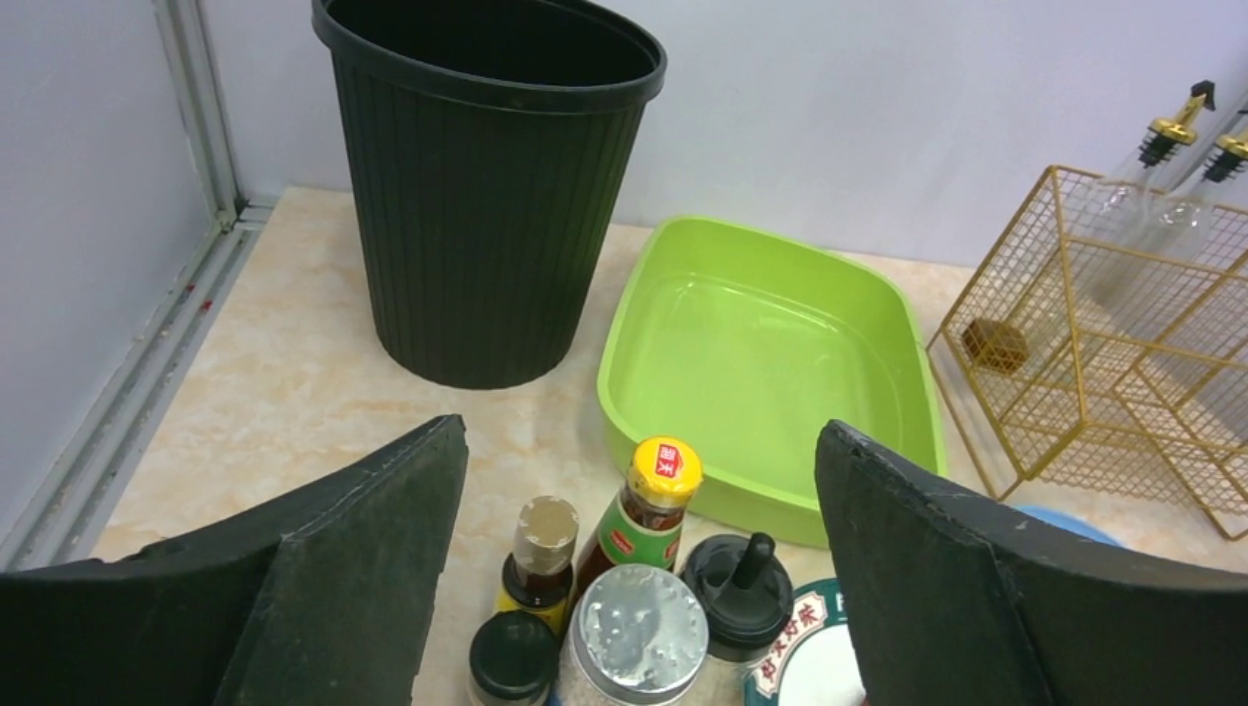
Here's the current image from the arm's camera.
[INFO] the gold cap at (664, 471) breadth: 3cm
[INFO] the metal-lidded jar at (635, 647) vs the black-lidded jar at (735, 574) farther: the black-lidded jar
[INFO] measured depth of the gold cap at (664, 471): 28cm
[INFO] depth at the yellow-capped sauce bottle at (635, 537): 30cm
